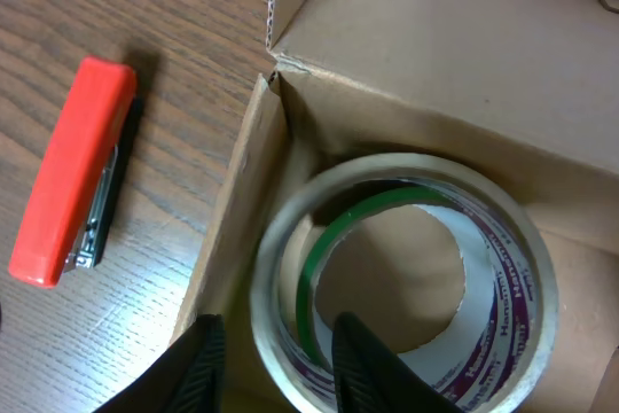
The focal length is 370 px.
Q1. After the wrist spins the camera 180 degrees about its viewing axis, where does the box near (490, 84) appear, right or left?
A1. Left.

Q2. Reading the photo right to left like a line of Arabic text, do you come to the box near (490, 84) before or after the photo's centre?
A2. Before.

